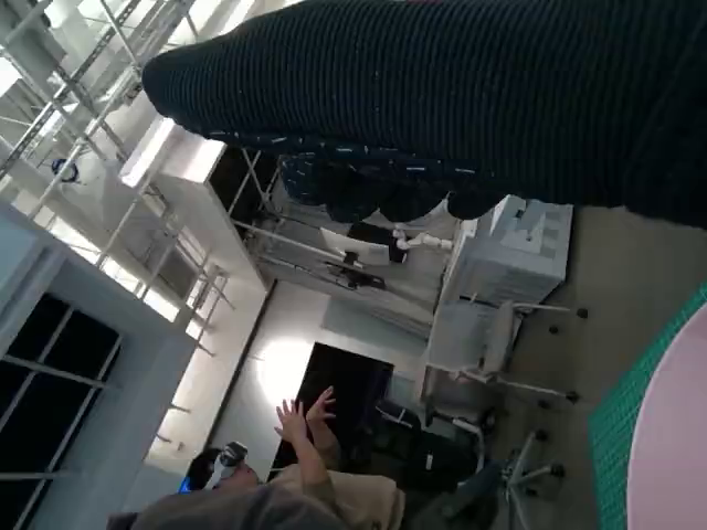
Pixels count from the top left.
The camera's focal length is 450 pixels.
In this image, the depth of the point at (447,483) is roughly 2.57m.
